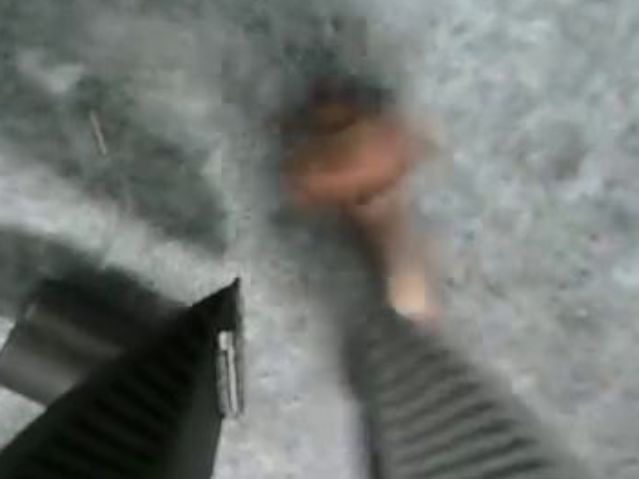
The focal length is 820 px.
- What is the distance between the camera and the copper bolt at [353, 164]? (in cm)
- 11.7 cm
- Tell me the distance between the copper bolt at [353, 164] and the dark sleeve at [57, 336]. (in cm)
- 5.0 cm
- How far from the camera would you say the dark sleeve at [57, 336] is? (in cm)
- 12.0 cm
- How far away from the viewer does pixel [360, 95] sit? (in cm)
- 11.4 cm
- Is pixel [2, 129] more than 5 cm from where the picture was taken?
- yes
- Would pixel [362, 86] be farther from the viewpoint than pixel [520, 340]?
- no
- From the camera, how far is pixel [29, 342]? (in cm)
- 11.9 cm
